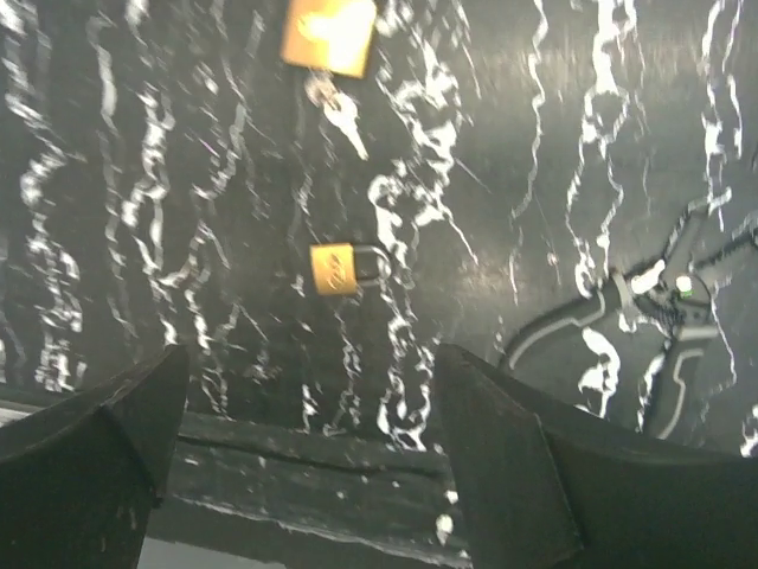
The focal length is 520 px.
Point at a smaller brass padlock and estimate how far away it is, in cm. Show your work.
Location: (333, 257)
Opposite edges: (312, 269), (390, 269)
Span in the image = 390 - 312 = 78 px
Physical span ~ 5.8 cm
Depth = focal length * physical span / span in the image = 520 * 5.8 / 78 = 38.7 cm
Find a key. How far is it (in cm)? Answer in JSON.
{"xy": [340, 107], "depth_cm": 35.6}
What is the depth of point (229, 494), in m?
0.497
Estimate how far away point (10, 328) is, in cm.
52.2
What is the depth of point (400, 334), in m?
0.391
